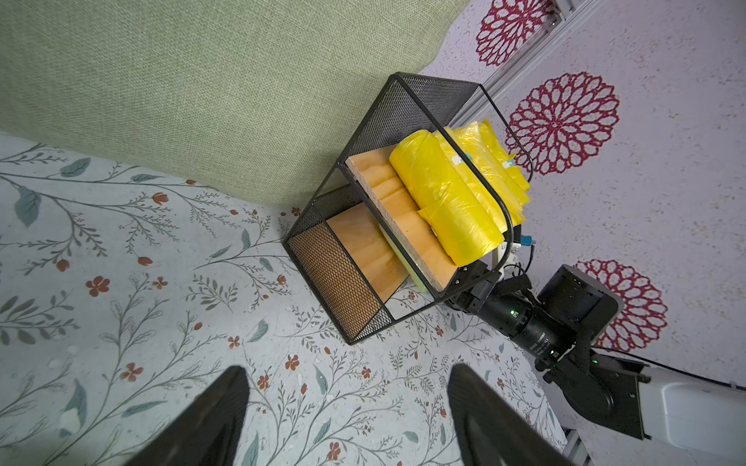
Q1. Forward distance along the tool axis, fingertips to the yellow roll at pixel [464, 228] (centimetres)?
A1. 15.7

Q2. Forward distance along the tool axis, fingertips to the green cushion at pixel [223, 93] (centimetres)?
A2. 17.9

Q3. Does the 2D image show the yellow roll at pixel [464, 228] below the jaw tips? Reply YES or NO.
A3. NO

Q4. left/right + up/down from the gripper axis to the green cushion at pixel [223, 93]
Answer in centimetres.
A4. 10.8 left, 8.6 up

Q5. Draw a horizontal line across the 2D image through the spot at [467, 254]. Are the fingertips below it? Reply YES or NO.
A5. YES

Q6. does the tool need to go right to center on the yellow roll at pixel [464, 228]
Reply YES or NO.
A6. YES

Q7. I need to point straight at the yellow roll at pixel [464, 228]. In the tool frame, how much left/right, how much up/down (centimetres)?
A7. 10.3 right, 2.1 down

